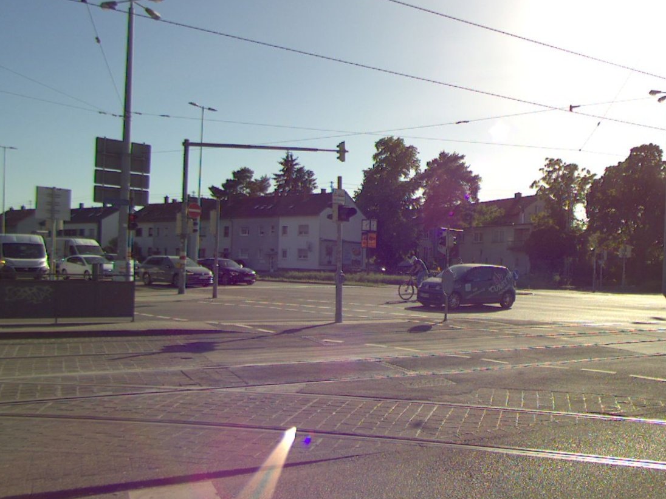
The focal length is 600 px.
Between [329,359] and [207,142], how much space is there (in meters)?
18.2

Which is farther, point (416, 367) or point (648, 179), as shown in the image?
point (648, 179)

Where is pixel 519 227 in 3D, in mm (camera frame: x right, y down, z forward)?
(23332, -2616, 72625)

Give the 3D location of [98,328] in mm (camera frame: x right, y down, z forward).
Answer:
(-4228, 1402, 11661)

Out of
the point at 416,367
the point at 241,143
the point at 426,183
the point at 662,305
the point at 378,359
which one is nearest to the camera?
the point at 416,367

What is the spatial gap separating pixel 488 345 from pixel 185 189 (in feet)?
57.7

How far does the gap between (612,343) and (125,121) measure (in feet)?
75.6

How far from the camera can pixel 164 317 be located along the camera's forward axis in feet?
49.6

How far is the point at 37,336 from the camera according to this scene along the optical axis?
437 inches

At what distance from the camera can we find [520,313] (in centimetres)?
1738

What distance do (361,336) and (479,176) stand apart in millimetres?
65649

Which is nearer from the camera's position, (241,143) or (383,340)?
(383,340)

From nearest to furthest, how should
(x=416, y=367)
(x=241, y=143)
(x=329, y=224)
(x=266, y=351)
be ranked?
(x=416, y=367), (x=266, y=351), (x=241, y=143), (x=329, y=224)

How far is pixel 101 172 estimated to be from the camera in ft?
90.3

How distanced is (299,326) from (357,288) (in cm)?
1516

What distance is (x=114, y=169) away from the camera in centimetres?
2784

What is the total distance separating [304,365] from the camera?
8636mm

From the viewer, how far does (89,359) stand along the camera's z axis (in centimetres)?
897

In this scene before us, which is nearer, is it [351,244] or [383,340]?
[383,340]

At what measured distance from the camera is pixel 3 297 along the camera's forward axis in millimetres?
12583

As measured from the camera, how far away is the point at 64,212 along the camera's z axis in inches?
837

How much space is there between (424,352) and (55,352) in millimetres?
5661

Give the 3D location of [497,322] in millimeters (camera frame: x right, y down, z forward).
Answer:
(4183, 1790, 14723)
